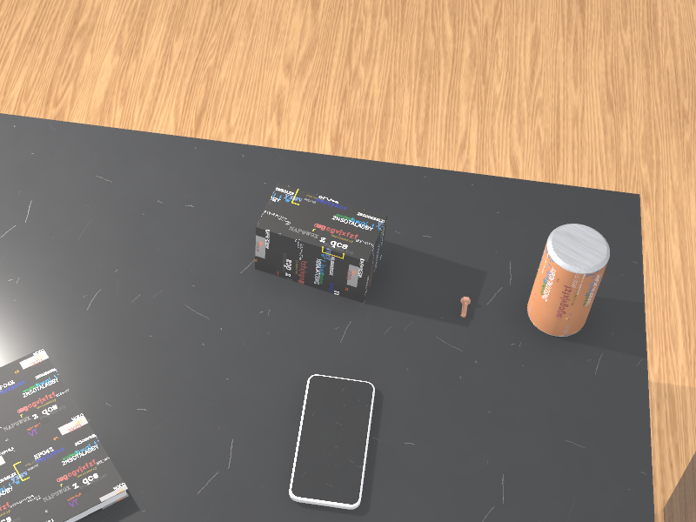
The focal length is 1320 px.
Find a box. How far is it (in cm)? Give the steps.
Pixel: (319, 242)
Opposite edges: (258, 222), (379, 261)
Size in pixels = √((379 − 258)² + (261 − 222)²) = 127 px
Physical size ≈ 14.1 cm
Distance from the camera = focal length × physical size / size in pixels = 1320 × 14.1 / 127 = 146.6 cm
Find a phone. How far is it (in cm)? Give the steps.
Pixel: (332, 442)
Opposite edges: (298, 437), (367, 446)
Size in pixels = √((367 − 298)² + (446 − 437)²) = 70 px
Physical size ≈ 7.0 cm
Distance from the camera = focal length × physical size / size in pixels = 1320 × 7.0 / 70 = 132.0 cm
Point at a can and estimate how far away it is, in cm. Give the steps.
Pixel: (567, 279)
Opposite edges: (539, 270), (596, 289)
Size in pixels = √((596 − 539)² + (289 − 270)²) = 60 px
Physical size ≈ 6.3 cm
Distance from the camera = focal length × physical size / size in pixels = 1320 × 6.3 / 60 = 138.6 cm
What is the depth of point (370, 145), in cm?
265.0
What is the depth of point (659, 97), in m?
2.80
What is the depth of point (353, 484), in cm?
130.3
